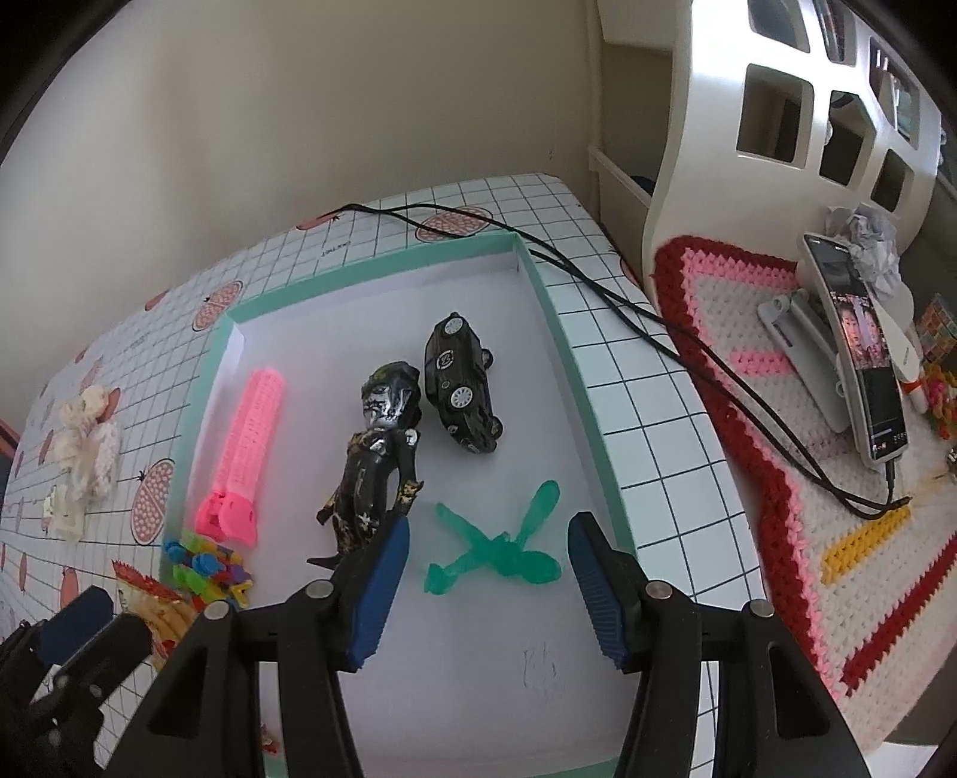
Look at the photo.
> Would a 0.5 inches slot accommodate the black toy car widthwise?
no
> Range to the dark figurine at <387, 444> in inches? Digits only.
5.9
> So how far away from us is the pink comb in this picture in inches? Digits only.
5.7
